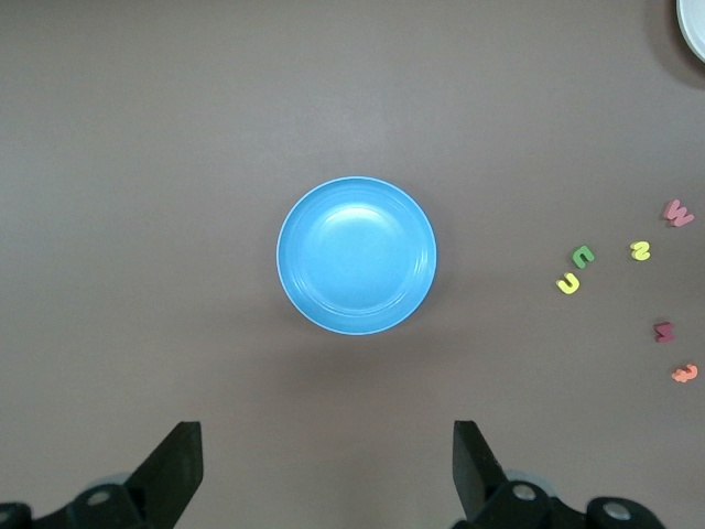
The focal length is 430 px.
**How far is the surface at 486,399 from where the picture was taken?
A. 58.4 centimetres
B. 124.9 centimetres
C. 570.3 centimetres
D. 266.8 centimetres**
A. 58.4 centimetres

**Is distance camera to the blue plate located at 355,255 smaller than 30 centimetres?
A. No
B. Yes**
A. No

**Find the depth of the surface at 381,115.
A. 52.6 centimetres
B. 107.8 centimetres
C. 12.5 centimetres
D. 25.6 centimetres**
A. 52.6 centimetres

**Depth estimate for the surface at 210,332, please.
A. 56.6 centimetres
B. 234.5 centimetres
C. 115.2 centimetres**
A. 56.6 centimetres

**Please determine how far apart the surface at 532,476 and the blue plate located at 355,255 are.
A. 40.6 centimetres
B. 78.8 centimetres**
A. 40.6 centimetres

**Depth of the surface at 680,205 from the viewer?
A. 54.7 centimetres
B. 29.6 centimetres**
A. 54.7 centimetres

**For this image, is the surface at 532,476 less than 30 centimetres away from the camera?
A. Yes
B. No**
B. No

